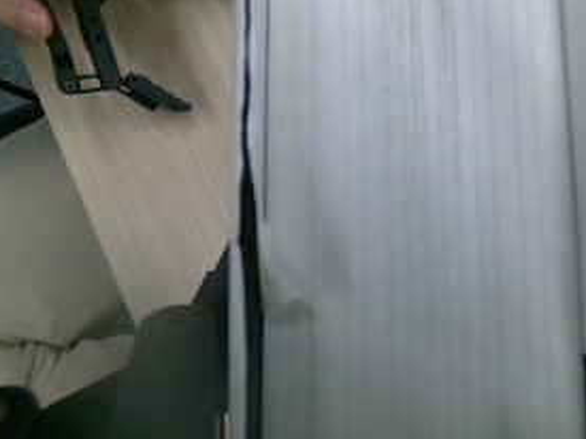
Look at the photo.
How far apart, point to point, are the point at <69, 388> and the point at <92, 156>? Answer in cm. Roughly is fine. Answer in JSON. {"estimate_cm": 21}
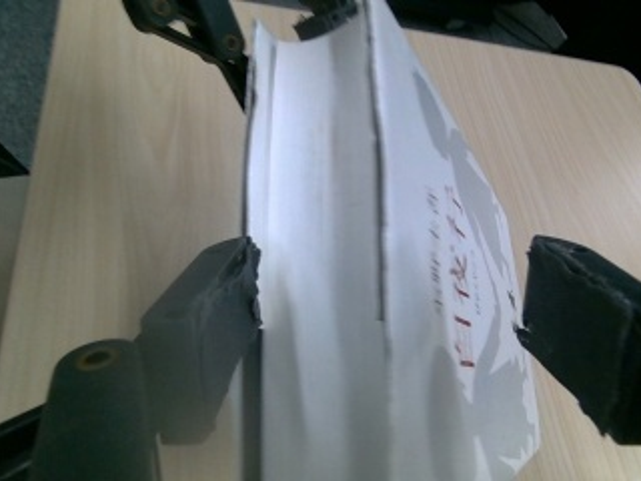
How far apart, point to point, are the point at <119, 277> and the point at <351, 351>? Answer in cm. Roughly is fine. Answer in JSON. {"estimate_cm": 19}
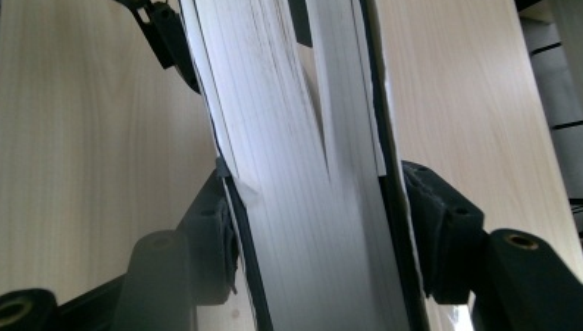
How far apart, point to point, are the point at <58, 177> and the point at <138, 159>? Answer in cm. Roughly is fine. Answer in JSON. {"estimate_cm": 5}
